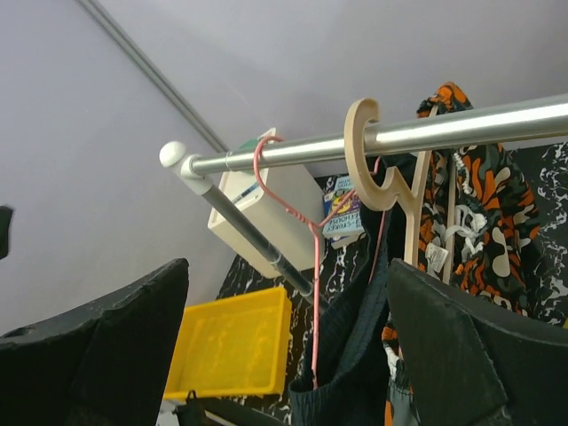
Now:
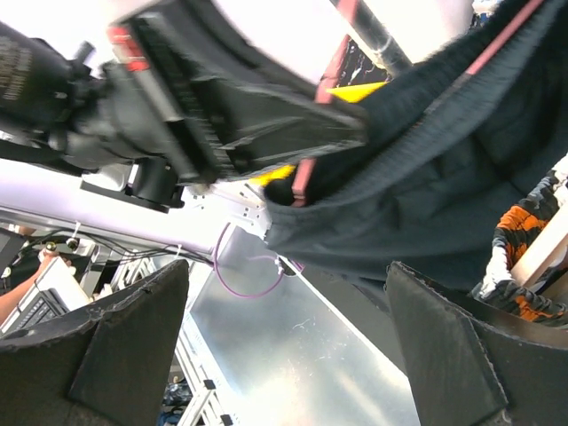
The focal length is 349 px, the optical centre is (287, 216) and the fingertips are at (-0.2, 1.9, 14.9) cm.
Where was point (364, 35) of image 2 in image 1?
[264, 252]
